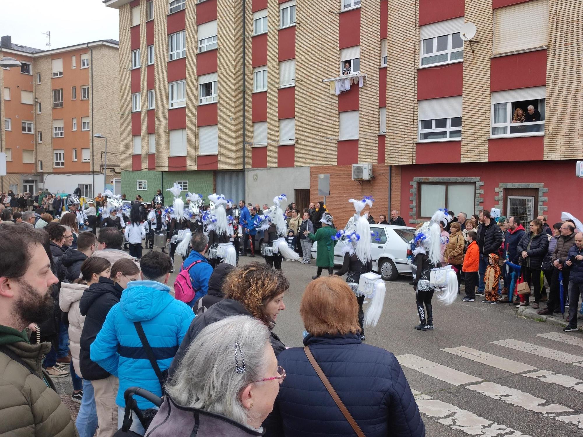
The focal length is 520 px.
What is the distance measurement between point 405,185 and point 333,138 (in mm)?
4678

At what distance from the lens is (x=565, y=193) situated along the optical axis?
1686cm

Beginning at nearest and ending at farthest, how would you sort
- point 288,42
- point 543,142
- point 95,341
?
point 95,341
point 543,142
point 288,42

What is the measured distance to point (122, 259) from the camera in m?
4.41

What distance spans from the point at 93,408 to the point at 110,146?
147ft

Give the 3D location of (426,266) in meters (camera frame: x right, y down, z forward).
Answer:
(2.45, 0.87, 9.51)

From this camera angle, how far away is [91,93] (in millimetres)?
45906

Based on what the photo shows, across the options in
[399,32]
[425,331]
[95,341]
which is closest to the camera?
[95,341]

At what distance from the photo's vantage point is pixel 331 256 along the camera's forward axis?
13.4 meters

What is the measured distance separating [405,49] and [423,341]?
1525 centimetres

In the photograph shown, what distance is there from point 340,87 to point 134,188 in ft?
60.3

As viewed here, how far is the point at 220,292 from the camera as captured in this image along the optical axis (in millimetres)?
4758

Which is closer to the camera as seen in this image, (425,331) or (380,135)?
(425,331)

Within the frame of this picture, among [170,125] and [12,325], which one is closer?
[12,325]

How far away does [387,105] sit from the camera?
71.3 feet

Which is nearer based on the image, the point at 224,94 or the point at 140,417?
the point at 140,417

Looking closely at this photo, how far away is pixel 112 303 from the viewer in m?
4.04

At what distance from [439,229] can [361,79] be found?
15.1m

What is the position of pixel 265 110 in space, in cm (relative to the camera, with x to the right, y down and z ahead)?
(-142, -581, 2814)

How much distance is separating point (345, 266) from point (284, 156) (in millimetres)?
18465

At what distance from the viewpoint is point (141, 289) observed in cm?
343

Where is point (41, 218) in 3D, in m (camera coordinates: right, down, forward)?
(-4.98, -0.01, 10.42)

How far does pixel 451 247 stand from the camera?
13117mm
